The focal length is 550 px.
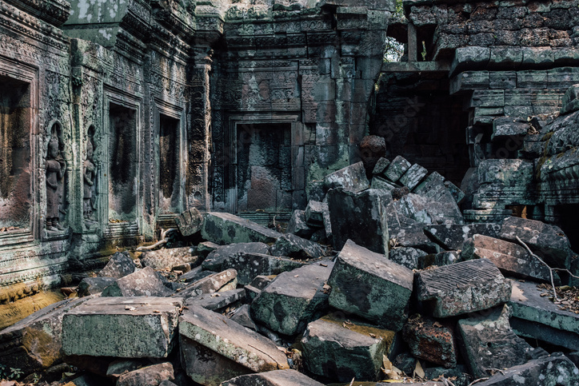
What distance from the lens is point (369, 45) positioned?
29.0 feet

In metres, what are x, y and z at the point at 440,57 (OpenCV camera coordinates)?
(2.64, -2.37, 9.61)

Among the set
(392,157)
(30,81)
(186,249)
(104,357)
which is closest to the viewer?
(104,357)

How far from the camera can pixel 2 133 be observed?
5.01 meters

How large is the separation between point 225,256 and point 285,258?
0.70 m

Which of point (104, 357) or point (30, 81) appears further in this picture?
point (30, 81)

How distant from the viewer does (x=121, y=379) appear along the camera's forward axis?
3213 mm

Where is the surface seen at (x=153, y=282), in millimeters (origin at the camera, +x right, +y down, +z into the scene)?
(-1132, 741, 4632)

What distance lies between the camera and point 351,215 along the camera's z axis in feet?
17.2

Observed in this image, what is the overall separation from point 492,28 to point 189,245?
599 cm

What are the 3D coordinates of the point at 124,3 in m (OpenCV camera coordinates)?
(-1.88, -2.16, 6.21)

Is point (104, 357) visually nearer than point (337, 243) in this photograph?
Yes

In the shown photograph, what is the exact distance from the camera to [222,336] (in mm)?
3313

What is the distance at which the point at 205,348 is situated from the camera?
333 centimetres

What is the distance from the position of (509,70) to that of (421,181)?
2749mm

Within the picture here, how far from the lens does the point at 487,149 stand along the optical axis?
9.05m

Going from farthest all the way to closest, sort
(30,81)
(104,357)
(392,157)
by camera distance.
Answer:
(392,157)
(30,81)
(104,357)

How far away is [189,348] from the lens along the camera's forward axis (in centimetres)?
335

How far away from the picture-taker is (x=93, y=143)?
19.7 ft

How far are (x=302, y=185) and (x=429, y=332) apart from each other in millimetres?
5643

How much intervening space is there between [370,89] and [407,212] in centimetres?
282

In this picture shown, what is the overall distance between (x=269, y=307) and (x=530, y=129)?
5584mm

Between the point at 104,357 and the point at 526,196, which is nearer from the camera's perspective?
the point at 104,357
